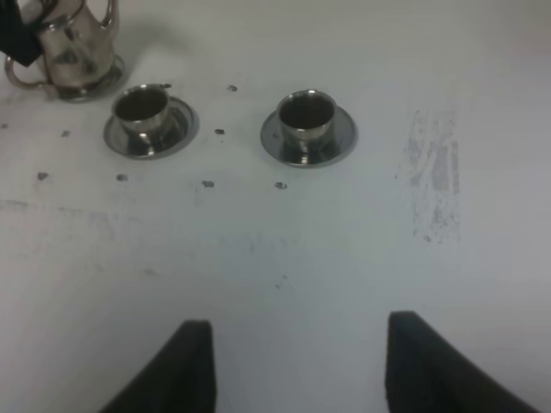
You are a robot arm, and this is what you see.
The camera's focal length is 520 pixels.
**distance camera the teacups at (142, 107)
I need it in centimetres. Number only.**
53.2

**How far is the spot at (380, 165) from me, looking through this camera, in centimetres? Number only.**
49.5

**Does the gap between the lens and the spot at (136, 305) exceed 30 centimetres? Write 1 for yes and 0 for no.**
1

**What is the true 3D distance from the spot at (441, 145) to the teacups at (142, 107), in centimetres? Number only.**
30.0

